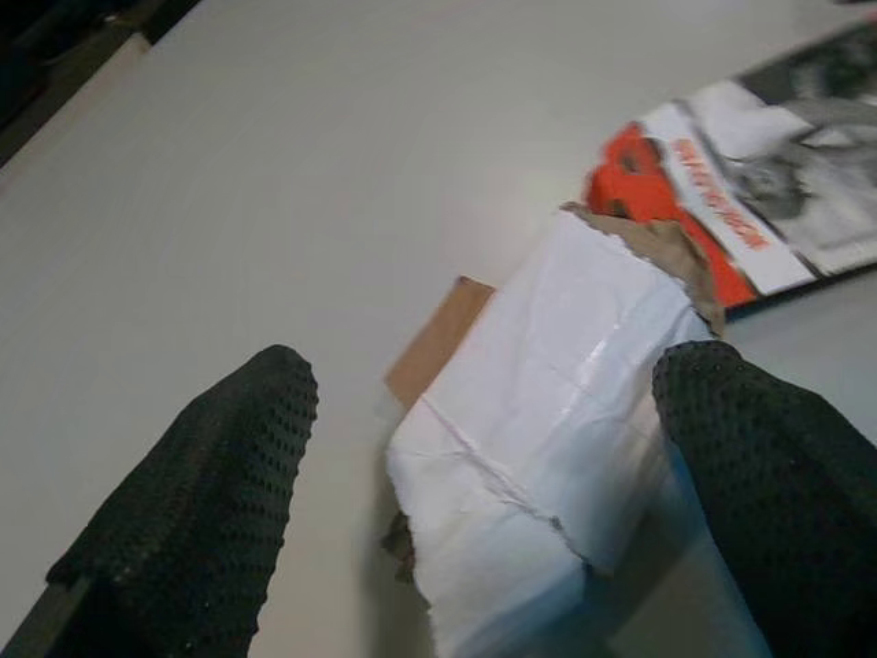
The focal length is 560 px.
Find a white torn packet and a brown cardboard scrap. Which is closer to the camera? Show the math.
White torn packet: at (548, 410), depth: about 10.5 cm
Brown cardboard scrap: at (437, 335), depth: about 15.8 cm
Compare the depths: 10.5 < 15.8
Answer: white torn packet
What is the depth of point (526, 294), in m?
0.120
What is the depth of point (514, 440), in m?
0.104
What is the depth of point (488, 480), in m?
0.104
